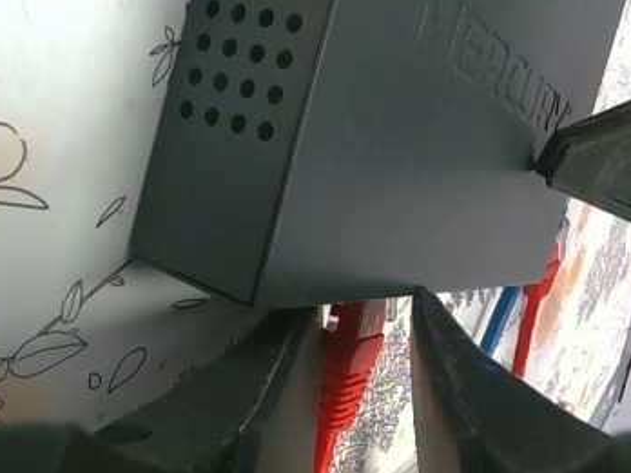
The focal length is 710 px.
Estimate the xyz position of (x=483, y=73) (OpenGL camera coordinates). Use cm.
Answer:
(3.3, 3.2, -13.6)

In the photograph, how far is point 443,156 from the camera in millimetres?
132

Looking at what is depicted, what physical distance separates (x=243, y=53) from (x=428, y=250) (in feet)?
0.20

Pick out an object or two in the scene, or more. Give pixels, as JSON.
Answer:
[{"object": "red plug", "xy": [358, 314]}]

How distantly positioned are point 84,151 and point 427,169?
0.06 meters

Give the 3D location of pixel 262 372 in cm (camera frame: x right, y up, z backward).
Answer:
(-0.7, -1.8, -9.8)

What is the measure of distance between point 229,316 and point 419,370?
0.163 ft

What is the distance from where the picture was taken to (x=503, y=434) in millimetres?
74

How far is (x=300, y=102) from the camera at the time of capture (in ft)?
0.31

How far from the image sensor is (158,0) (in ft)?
0.33

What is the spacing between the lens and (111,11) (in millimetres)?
95

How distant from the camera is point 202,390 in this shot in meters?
0.09

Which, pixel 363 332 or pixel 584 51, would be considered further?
pixel 584 51

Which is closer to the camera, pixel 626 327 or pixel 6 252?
pixel 6 252

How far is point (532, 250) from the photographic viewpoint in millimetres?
206

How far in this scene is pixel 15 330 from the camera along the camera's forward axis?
98 mm

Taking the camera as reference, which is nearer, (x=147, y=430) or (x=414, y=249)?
(x=147, y=430)
